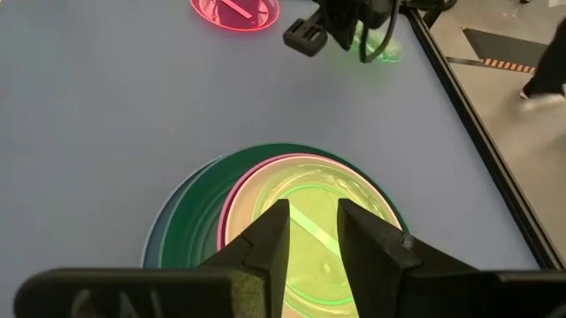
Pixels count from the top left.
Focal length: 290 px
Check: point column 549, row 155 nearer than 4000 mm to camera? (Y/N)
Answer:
Y
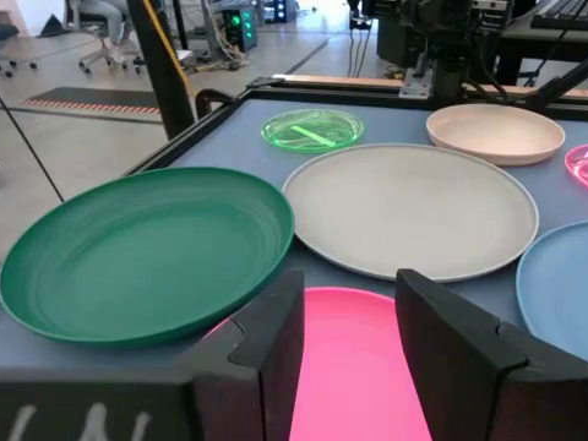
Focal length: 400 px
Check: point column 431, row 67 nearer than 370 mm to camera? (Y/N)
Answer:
N
